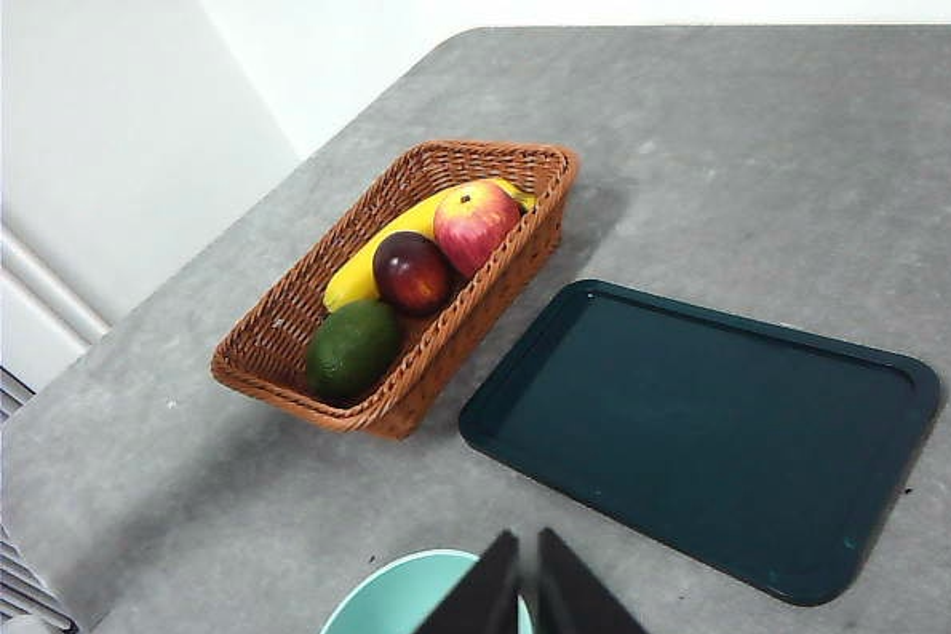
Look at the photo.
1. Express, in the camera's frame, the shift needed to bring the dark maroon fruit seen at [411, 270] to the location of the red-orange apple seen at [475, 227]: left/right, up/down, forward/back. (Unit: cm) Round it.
5 to the right / 3 up / 1 back
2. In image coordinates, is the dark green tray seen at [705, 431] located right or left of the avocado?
right
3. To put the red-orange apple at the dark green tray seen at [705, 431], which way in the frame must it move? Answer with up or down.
down
